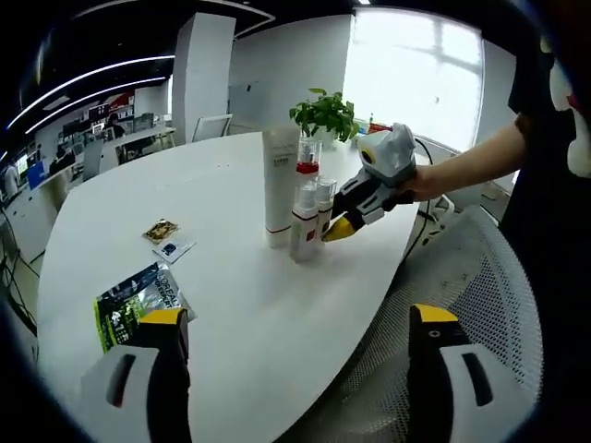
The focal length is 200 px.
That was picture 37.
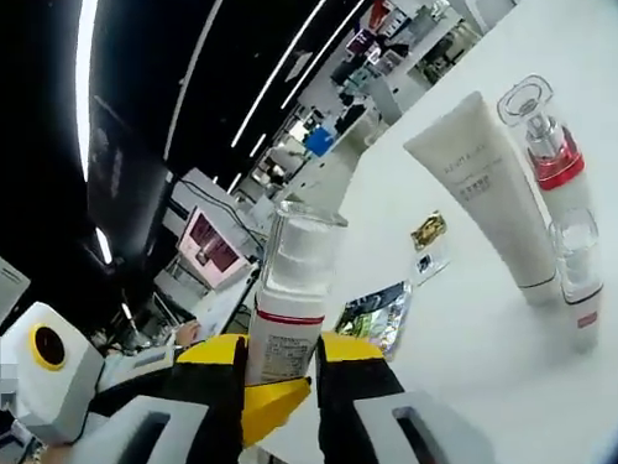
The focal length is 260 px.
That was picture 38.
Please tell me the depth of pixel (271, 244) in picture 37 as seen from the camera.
0.32 m.
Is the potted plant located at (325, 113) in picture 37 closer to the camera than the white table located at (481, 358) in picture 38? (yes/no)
No.
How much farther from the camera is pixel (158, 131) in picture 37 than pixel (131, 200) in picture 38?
1.18 m.
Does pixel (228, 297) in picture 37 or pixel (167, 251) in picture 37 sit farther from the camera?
Pixel (167, 251) in picture 37.
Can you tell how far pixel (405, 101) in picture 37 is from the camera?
1.74 m.
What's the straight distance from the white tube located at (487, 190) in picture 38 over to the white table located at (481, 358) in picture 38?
0.16 m.
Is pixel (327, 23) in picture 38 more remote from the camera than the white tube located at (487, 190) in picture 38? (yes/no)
Yes.
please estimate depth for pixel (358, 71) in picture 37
1.86 m.
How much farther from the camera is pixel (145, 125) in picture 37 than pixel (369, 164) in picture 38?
1.54 m.
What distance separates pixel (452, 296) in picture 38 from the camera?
0.27 m.
